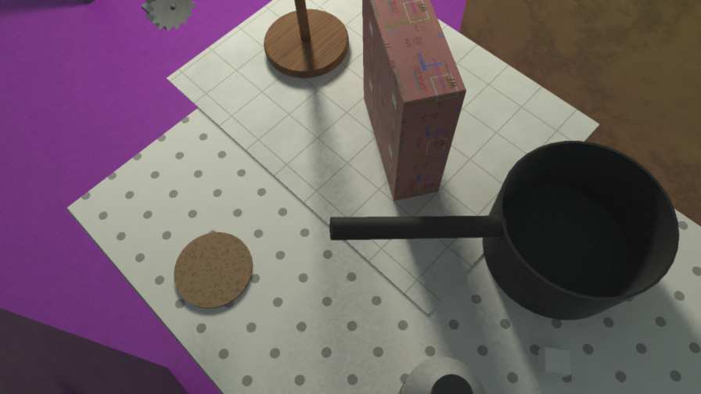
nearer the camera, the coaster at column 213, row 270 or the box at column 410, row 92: box
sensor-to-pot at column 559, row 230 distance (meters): 0.584
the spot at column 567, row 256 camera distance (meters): 0.570
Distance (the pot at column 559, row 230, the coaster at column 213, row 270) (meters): 0.401
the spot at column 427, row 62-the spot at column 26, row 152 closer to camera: spot at column 427, row 62
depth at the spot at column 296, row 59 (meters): 0.694
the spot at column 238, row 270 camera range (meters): 0.578
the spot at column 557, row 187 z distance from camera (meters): 0.608
